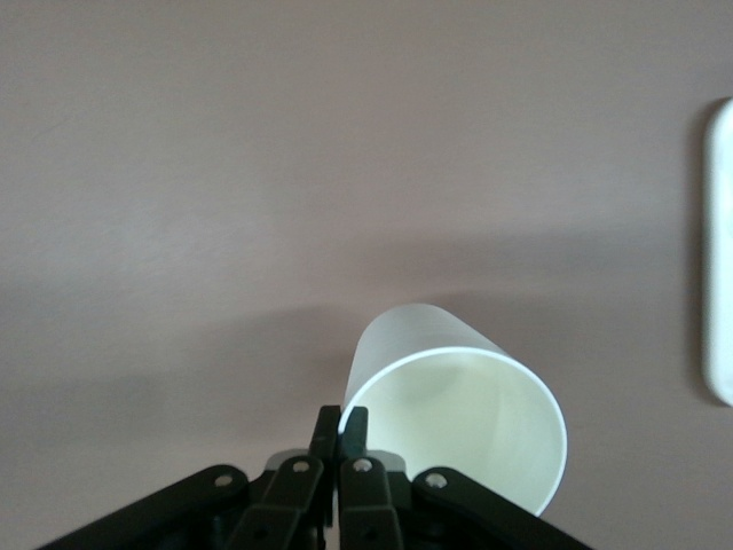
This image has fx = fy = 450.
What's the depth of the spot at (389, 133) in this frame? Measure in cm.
28.8

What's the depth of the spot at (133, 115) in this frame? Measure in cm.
27.3

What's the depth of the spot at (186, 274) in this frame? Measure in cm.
28.3

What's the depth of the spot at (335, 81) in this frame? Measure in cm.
28.2

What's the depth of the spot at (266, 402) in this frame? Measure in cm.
29.3

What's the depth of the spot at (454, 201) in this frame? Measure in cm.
29.5

